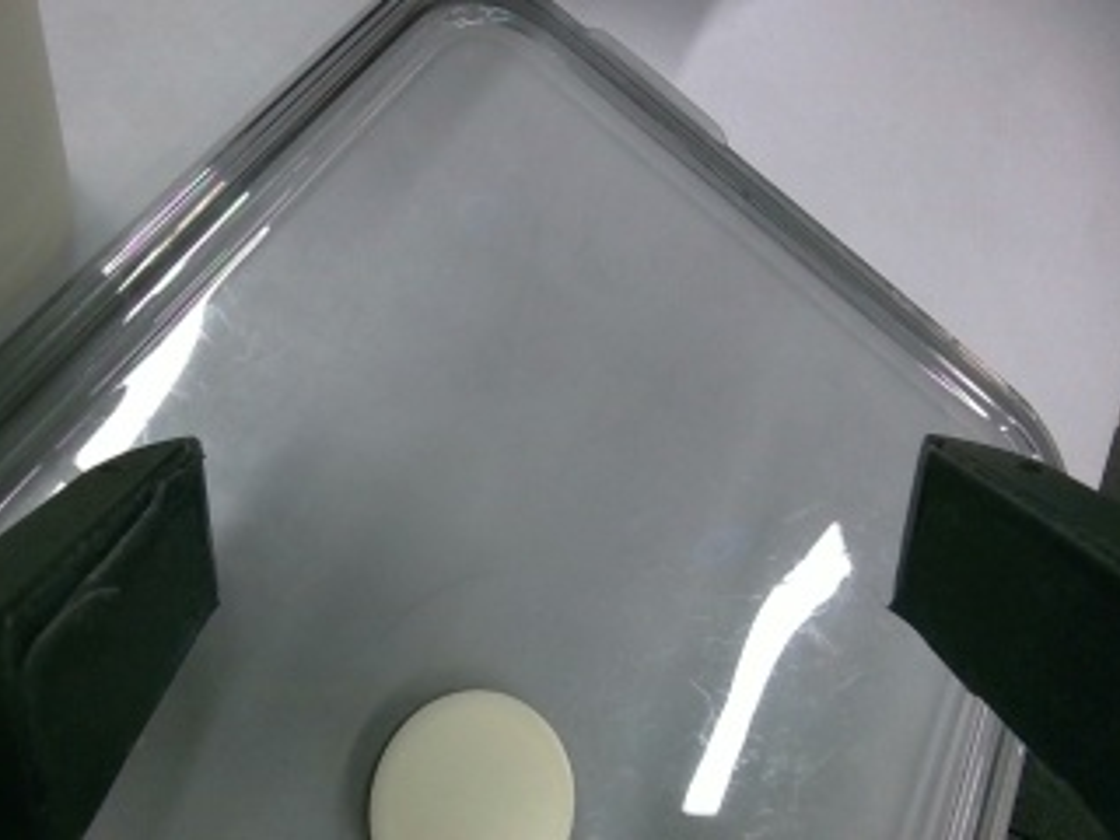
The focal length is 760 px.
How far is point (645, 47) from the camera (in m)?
0.186
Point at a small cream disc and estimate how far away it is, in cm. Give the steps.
Position in the image: (470, 782)
Edge pixels: (379, 764), (568, 764)
Size in pixels = 568 - 379 = 189 px
True size ≈ 3.3 cm
Distance from the camera = focal length × true size / size in pixels = 760 × 3.3 / 189 = 13.3 cm
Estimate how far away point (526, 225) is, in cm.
16.1
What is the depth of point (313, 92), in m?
0.152
